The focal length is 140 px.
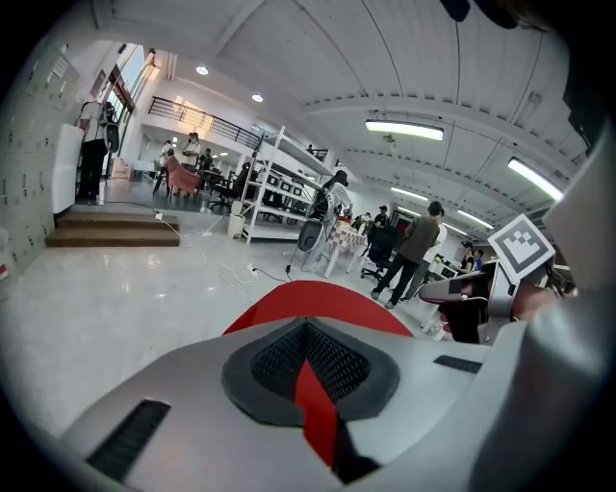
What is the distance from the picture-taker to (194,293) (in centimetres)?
101.0

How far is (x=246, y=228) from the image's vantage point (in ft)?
8.205

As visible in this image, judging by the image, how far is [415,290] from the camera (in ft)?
6.587

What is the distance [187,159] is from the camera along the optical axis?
2.332 meters

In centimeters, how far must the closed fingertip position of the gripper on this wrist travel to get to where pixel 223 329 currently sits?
104.8

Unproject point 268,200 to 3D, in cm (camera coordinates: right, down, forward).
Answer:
(-79.8, -115.0, 311.8)

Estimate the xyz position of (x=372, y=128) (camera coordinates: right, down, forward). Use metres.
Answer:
(1.087, -1.928, 1.735)

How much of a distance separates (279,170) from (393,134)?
2.307 m

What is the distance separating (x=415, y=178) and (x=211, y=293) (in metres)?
5.123

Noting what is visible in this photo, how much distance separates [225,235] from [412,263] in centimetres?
285.4

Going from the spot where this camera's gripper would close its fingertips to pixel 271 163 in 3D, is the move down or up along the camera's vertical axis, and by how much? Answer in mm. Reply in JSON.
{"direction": "up", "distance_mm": 1376}

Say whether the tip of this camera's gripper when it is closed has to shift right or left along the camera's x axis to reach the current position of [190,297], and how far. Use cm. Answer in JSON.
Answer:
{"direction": "left", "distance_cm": 90.7}

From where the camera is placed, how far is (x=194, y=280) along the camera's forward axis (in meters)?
1.133

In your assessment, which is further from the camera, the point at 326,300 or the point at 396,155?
the point at 396,155

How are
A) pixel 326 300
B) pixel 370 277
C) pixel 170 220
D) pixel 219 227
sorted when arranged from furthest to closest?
1. pixel 370 277
2. pixel 219 227
3. pixel 170 220
4. pixel 326 300

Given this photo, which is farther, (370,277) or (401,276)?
(370,277)

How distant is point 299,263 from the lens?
230.9cm

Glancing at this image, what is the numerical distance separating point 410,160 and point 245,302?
13.684ft

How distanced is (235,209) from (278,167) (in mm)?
1029

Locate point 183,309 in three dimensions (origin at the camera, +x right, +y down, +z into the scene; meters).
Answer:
(-0.868, 0.427, 0.829)

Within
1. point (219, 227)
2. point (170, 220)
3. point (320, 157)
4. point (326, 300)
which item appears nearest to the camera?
point (326, 300)

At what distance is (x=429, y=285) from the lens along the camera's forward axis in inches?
6.76

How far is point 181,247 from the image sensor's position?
1.477m

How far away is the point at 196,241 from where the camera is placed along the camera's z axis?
5.685ft

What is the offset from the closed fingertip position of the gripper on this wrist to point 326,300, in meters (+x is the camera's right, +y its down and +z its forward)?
(0.068, 0.108, 0.346)

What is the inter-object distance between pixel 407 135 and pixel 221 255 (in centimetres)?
364.6

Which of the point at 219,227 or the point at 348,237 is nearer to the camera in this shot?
the point at 348,237
